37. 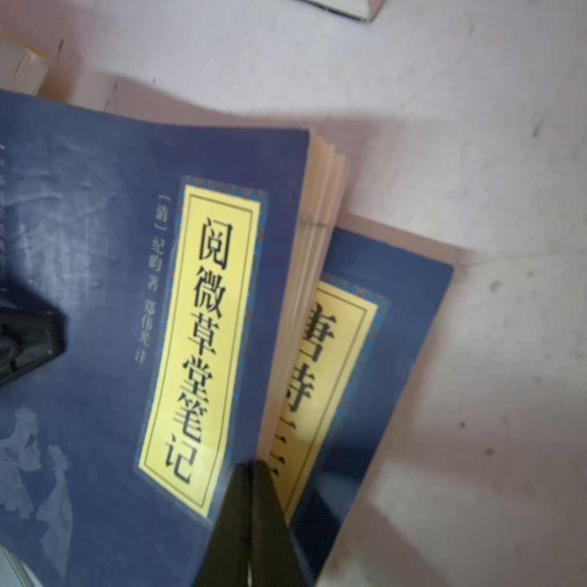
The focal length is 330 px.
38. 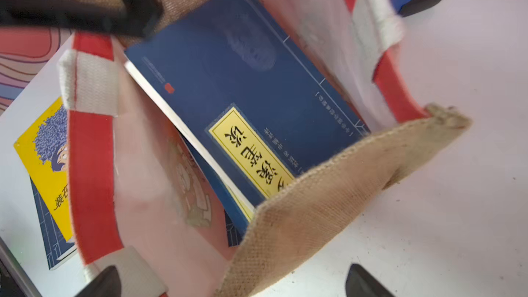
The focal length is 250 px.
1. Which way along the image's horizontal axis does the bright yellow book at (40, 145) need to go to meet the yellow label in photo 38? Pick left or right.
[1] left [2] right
2
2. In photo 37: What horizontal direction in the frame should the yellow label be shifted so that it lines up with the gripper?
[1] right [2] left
1
